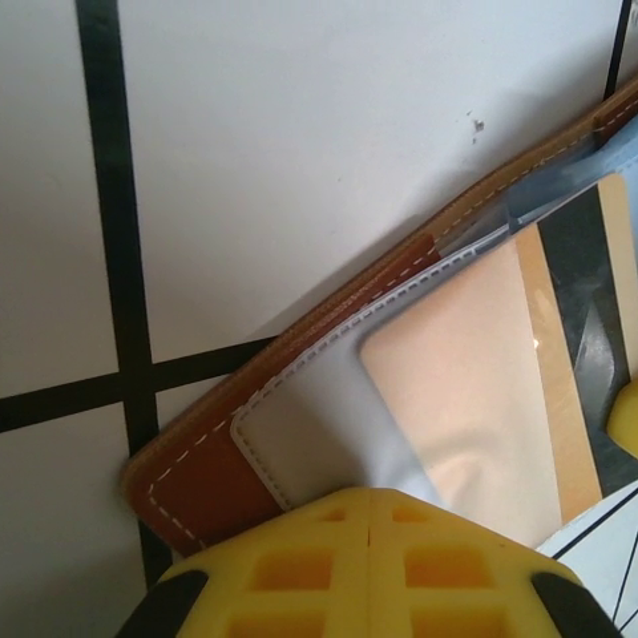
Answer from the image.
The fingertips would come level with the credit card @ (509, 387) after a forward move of 1.5 centimetres.
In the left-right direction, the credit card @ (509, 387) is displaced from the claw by 2.6 centimetres right.
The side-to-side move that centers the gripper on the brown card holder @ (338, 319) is 0.5 centimetres left.
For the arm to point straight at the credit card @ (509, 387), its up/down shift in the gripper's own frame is 1.7 centimetres up.
